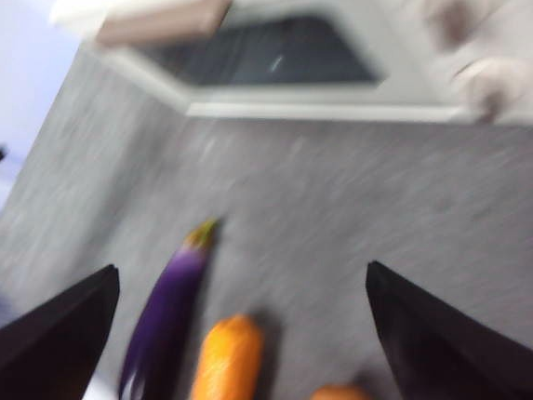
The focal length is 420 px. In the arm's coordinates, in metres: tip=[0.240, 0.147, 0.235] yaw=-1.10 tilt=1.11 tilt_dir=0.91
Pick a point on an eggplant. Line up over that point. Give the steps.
Eggplant: at (171, 303)
Going straight down, the gripper lands at: (461, 369)
Error right in the picture ≈ -0.227 m
Error up in the picture ≈ 0.070 m
Picture right, in the arm's axes = (cos(yaw), sin(yaw)) = (cos(-1.10), sin(-1.10)) = (0.454, -0.891)
Picture up, in the arm's axes = (-sin(yaw), cos(yaw)) = (0.891, 0.454)
Move = error right × picture right + error up × picture up = -0.227 × (0.454, -0.891) + 0.070 × (0.891, 0.454) = (-0.041, 0.234) m
Goal = tip + move = (0.240, 0.147) + (-0.041, 0.234) = (0.199, 0.381) m
Length of the move = √((-0.041)² + 0.234²) = 0.238 m
Lined up already (within 0.02 m)? 0.238 ≥ 0.02, so no
